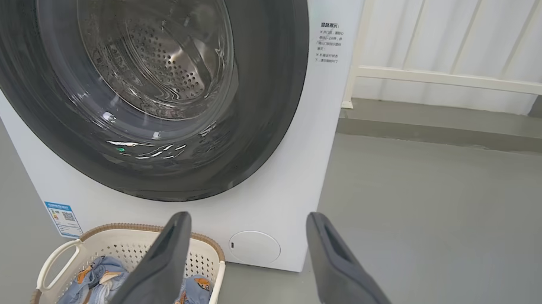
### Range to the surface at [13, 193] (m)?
0.752 meters

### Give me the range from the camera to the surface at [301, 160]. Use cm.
45.5 centimeters

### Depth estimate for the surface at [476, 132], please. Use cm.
116.7 centimeters

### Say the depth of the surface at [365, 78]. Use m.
1.292 meters

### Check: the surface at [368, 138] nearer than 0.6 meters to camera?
no

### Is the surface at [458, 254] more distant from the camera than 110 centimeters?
no

